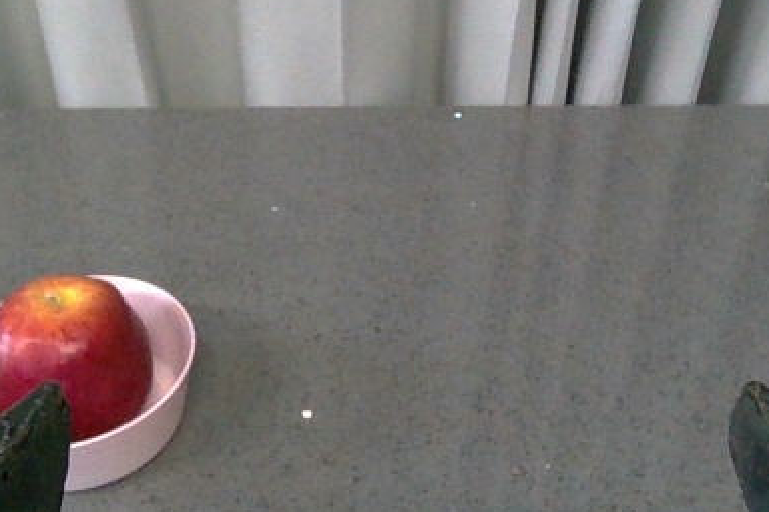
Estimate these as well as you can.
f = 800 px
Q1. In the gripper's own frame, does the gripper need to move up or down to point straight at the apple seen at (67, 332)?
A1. Down.

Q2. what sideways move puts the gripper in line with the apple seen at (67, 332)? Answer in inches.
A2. 5.1 in to the left.

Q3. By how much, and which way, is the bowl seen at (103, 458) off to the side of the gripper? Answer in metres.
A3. 0.113 m to the left.

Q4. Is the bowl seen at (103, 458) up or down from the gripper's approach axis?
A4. Down.

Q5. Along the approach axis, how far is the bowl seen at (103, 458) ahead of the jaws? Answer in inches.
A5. ~7.3 in.

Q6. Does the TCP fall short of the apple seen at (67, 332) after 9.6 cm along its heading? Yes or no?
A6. Yes.

